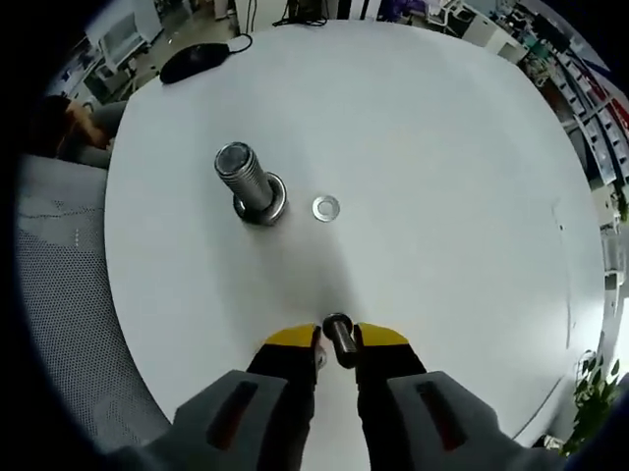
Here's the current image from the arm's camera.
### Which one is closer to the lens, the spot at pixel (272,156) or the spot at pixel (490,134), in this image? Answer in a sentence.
Of the spot at pixel (272,156) and the spot at pixel (490,134), the shallower in depth is the spot at pixel (272,156).

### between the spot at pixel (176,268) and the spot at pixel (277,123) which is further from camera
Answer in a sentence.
For the spot at pixel (176,268) versus the spot at pixel (277,123), the deeper object is the spot at pixel (277,123).

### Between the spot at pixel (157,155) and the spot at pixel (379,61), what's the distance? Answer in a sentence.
Between the spot at pixel (157,155) and the spot at pixel (379,61), the distance is 294 millimeters.

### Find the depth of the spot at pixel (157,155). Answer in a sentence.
The depth at the spot at pixel (157,155) is 152 millimeters.

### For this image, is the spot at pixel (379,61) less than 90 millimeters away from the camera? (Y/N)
N

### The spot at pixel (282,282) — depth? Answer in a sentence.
The estimated depth of the spot at pixel (282,282) from the camera is 139 millimeters.

